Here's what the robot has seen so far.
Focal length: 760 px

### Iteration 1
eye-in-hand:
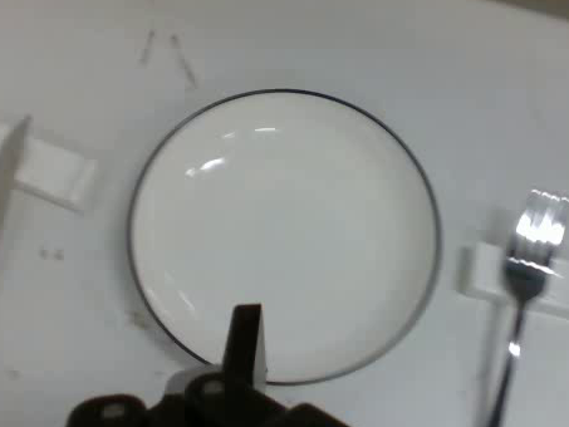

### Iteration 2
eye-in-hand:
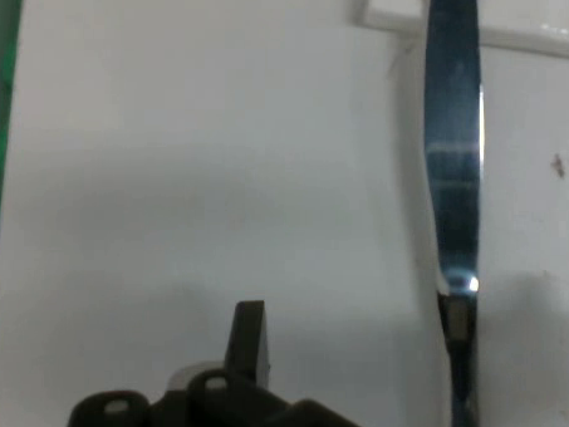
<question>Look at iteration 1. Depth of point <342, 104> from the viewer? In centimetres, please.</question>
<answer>47.4</answer>
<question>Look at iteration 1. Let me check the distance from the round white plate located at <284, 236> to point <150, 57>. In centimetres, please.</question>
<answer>15.7</answer>
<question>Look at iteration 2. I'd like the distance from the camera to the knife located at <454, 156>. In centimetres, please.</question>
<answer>21.8</answer>
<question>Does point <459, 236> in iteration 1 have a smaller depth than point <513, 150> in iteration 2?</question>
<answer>No.</answer>
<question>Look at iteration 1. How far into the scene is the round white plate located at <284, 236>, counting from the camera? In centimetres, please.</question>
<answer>46.8</answer>
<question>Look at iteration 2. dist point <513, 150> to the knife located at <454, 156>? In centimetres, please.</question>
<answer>2.0</answer>
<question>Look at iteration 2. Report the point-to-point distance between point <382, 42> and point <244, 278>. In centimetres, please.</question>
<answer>8.4</answer>
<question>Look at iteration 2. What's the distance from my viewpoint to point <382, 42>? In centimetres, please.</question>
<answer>23.1</answer>
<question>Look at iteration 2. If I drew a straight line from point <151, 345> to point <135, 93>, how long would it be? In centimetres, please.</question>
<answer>8.0</answer>
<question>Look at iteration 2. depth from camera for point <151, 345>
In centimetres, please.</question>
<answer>24.0</answer>
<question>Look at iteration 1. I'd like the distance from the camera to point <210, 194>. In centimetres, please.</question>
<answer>46.6</answer>
